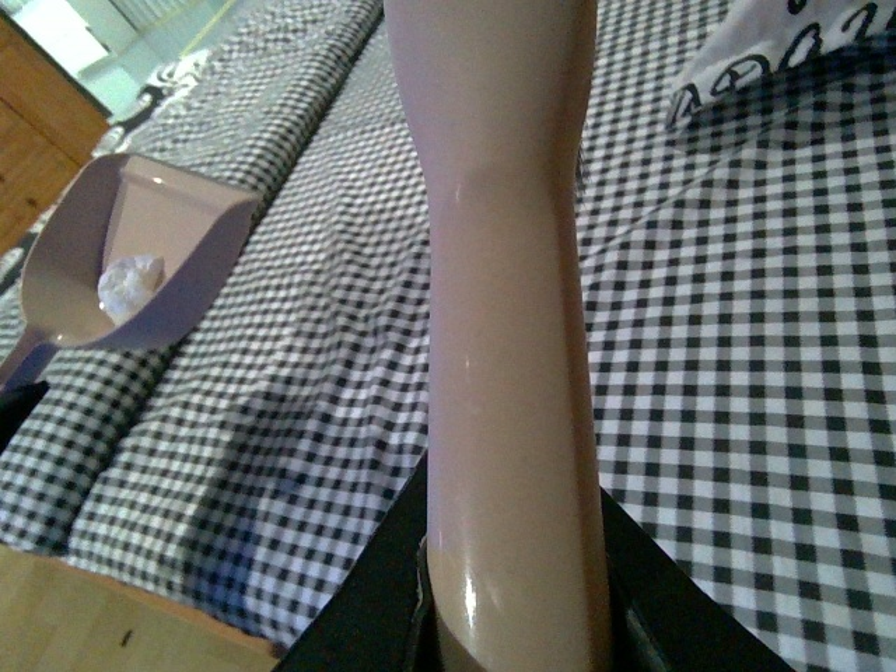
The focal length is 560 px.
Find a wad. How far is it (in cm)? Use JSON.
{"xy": [130, 284], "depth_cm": 45.6}
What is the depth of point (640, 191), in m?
0.535
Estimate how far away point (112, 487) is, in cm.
63.4
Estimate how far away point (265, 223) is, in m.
0.861
